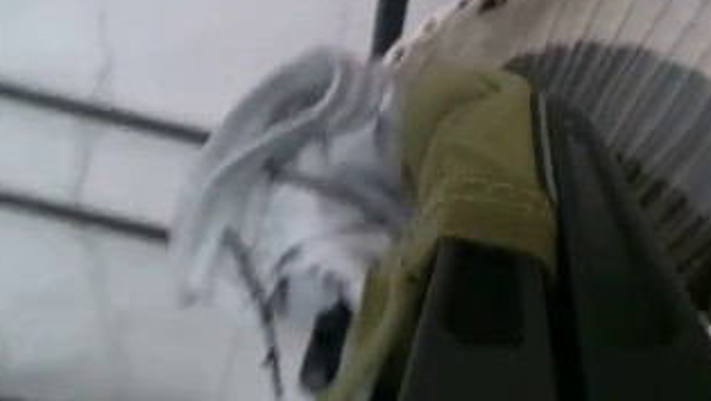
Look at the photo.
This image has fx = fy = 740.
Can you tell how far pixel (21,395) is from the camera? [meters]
Close to 0.823 meters.
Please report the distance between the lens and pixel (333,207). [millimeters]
About 444 millimeters from the camera.
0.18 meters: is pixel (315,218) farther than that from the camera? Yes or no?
Yes.
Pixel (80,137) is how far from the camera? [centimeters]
97.1 centimeters from the camera.
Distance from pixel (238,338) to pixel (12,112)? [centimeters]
42.1 centimeters or so.
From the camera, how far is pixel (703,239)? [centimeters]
About 78.9 centimeters from the camera.
